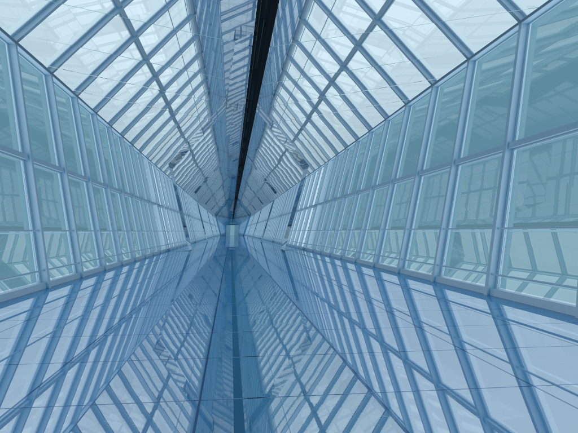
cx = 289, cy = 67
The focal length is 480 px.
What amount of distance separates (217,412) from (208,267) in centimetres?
1089

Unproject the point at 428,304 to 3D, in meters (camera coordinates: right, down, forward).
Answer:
(1.79, 3.06, 6.16)

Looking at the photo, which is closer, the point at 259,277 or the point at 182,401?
the point at 182,401

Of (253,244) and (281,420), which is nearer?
(281,420)

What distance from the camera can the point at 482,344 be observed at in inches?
157

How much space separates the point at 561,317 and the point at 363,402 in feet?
12.2

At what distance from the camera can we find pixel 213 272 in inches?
444

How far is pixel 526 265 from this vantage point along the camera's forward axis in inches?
1335

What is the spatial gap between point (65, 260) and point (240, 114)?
55.3 ft

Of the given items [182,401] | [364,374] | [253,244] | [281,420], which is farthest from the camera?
[253,244]

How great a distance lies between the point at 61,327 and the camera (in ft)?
15.7

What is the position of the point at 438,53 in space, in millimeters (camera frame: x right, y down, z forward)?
(2974, -289, 9519)

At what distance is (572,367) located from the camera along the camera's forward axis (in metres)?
3.33

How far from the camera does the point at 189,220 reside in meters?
42.5

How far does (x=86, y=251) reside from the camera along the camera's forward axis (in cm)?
2276

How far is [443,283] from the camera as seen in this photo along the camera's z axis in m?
8.56

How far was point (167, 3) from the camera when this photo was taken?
6345 millimetres

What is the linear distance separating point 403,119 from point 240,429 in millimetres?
12302

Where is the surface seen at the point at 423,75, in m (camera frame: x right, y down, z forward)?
(3.13, 0.17, 11.10)

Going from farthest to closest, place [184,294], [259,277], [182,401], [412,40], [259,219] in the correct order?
1. [259,219]
2. [259,277]
3. [412,40]
4. [184,294]
5. [182,401]

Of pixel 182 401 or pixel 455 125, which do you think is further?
pixel 455 125

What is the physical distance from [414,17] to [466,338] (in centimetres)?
442

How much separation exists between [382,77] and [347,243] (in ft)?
27.7
